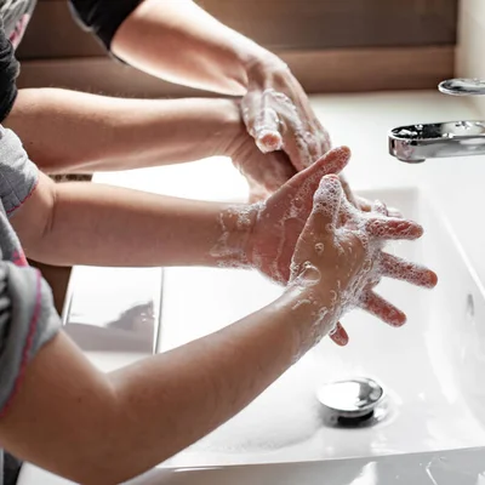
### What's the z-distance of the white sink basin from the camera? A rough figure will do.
1.4 meters

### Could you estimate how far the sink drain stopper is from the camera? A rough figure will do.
1.3 meters

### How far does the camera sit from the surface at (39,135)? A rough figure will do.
1.4 meters

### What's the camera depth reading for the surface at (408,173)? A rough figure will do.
1.5 meters

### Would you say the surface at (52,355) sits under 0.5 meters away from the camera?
no

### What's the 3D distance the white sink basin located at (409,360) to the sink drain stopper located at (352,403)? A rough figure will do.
0.1 meters

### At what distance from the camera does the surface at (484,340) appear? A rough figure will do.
1.3 meters

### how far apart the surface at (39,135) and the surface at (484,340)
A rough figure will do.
0.5 meters

